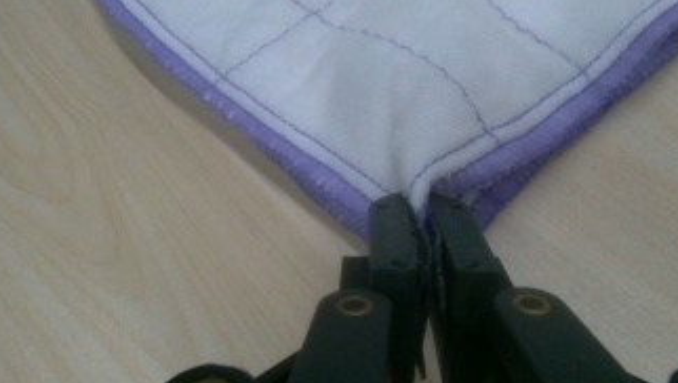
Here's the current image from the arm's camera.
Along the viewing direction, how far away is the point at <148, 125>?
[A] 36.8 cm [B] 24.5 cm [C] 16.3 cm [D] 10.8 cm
C

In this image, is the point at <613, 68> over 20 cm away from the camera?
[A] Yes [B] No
B

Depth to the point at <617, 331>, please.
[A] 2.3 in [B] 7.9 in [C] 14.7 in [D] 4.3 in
D

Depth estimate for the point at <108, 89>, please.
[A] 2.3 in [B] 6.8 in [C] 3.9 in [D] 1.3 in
B

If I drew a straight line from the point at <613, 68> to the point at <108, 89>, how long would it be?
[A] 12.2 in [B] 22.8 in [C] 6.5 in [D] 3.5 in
C

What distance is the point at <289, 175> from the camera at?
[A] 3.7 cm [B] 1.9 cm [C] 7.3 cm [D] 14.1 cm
D

